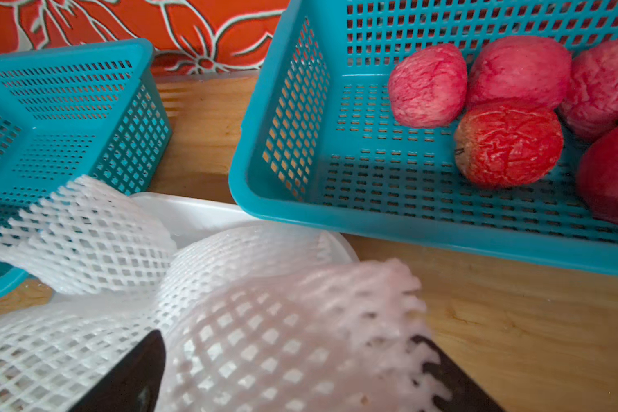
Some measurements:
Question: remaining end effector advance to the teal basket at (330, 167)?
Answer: 21.0 centimetres.

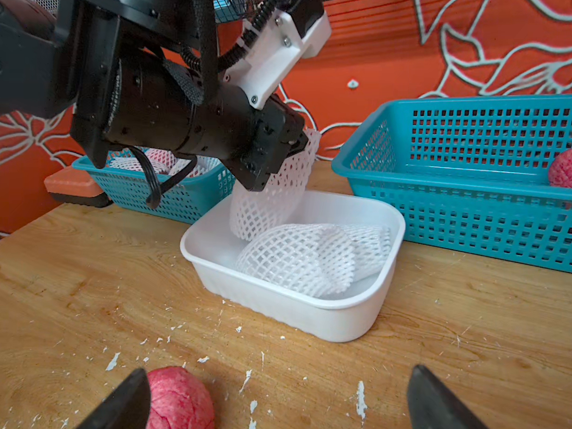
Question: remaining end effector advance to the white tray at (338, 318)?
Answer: 14.0 centimetres.

